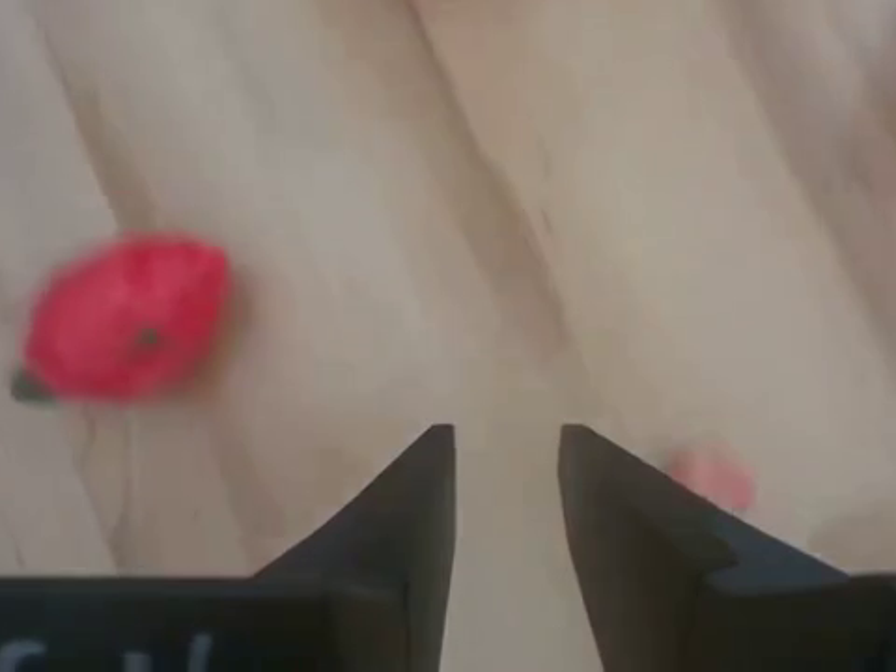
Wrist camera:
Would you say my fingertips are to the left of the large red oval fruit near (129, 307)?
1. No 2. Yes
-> 1. No
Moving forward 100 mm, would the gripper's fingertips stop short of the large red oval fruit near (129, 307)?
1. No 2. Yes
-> 1. No
